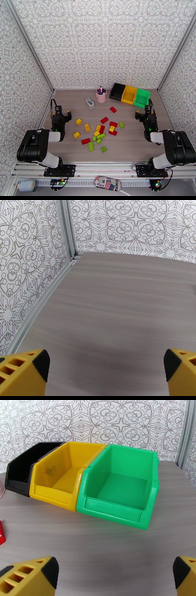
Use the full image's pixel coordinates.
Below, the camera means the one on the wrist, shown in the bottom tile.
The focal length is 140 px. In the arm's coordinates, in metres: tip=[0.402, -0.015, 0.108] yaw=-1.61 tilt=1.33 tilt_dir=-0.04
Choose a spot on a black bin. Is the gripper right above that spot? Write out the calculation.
Black bin: pixel (26, 472)
Where the gripper would land: (119, 589)
Offset right in the image: about -0.255 m
Offset up in the image: about 0.240 m
Image right, in the arm's axes = (cos(yaw), sin(yaw)) = (cos(-1.61), sin(-1.61)) = (-0.039, -0.999)
Image up, in the arm's axes = (-sin(yaw), cos(yaw)) = (0.999, -0.039)
Move = offset right * image right + offset up * image up = -0.255 * (-0.039, -0.999) + 0.240 * (0.999, -0.039) = (0.250, 0.245) m
New position = tip + move = (0.402, -0.015) + (0.250, 0.245) = (0.652, 0.230) m
Length of the move = sqrt(0.250^2 + 0.245^2) = 0.350 m
Lined up (within 0.02 m)? 0.350 >= 0.02, so no
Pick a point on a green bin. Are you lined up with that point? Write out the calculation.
Green bin: pixel (122, 485)
Where the gripper would land: (119, 589)
Offset right in the image: about 0.009 m
Offset up in the image: about 0.224 m
Image right, in the arm's axes = (cos(yaw), sin(yaw)) = (cos(-1.61), sin(-1.61)) = (-0.039, -0.999)
Image up, in the arm's axes = (-sin(yaw), cos(yaw)) = (0.999, -0.039)
Move = offset right * image right + offset up * image up = 0.009 * (-0.039, -0.999) + 0.224 * (0.999, -0.039) = (0.223, -0.018) m
New position = tip + move = (0.402, -0.015) + (0.223, -0.018) = (0.625, -0.033) m
Length of the move = sqrt(0.223^2 + (-0.018)^2) = 0.224 m
Lined up (within 0.02 m)? 0.224 >= 0.02, so no
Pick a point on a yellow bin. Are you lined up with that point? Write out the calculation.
Yellow bin: pixel (64, 474)
Where the gripper would land: (119, 589)
Offset right in the image: about -0.145 m
Offset up in the image: about 0.266 m
Image right, in the arm's axes = (cos(yaw), sin(yaw)) = (cos(-1.61), sin(-1.61)) = (-0.039, -0.999)
Image up, in the arm's axes = (-sin(yaw), cos(yaw)) = (0.999, -0.039)
Move = offset right * image right + offset up * image up = -0.145 * (-0.039, -0.999) + 0.266 * (0.999, -0.039) = (0.271, 0.134) m
New position = tip + move = (0.402, -0.015) + (0.271, 0.134) = (0.673, 0.119) m
Length of the move = sqrt(0.271^2 + 0.134^2) = 0.302 m
Lined up (within 0.02 m)? 0.302 >= 0.02, so no
